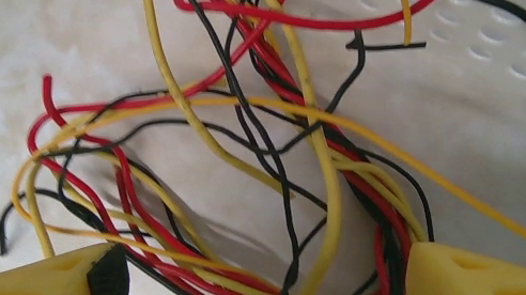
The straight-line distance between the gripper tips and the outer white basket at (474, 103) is 0.116 m.
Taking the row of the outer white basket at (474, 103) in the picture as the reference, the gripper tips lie below it.
